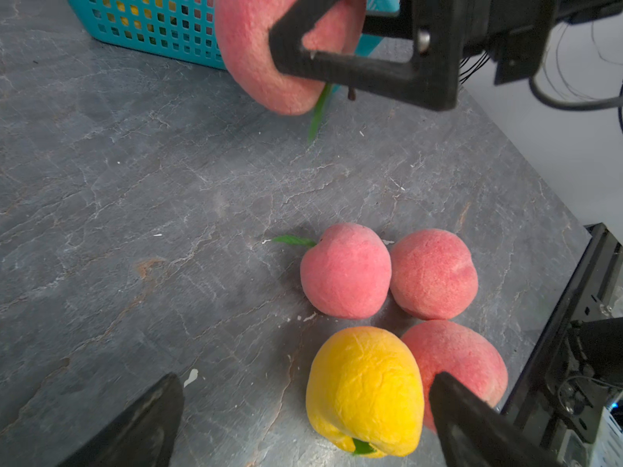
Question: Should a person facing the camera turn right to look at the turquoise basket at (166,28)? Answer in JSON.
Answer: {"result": "yes"}

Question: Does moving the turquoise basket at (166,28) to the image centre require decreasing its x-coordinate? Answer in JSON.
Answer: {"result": "no"}

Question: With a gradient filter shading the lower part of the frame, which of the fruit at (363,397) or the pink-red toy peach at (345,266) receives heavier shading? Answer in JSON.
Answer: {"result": "the fruit"}

